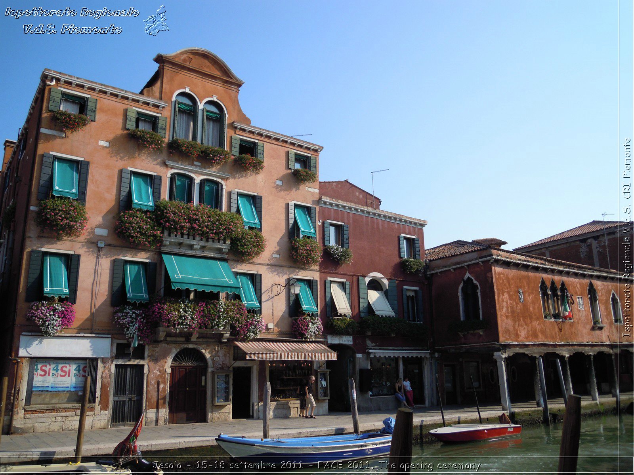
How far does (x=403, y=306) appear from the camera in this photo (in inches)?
898

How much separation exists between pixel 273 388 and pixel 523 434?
894cm

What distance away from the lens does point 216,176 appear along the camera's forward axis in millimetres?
18594

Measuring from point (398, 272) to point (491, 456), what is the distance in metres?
9.83

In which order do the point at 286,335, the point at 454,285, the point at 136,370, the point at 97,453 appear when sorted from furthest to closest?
the point at 454,285
the point at 286,335
the point at 136,370
the point at 97,453

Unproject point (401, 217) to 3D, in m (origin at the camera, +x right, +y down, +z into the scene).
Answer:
(3.85, -0.92, 23.69)

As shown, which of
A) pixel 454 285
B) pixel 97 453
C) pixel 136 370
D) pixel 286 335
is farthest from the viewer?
pixel 454 285

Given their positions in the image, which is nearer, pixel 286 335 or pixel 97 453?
pixel 97 453

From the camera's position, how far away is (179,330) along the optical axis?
52.2ft

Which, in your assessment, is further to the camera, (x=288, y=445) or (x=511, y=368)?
(x=511, y=368)

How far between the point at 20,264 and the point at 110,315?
2860 mm

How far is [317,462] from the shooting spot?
1287 cm

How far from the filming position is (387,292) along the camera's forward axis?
22484 mm

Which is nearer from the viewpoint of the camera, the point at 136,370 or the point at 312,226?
the point at 136,370

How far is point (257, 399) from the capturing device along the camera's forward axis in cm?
1805

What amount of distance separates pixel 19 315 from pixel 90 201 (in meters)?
3.89

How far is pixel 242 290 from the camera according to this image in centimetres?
1820

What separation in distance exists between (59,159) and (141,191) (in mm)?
2549

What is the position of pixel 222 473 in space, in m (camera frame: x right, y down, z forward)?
(-2.16, 5.43, 12.01)

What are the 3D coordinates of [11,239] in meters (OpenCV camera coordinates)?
(-9.85, 0.07, 16.88)

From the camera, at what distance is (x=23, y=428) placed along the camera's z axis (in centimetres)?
1375

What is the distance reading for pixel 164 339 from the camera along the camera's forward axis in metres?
16.4

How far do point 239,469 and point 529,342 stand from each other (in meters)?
13.4
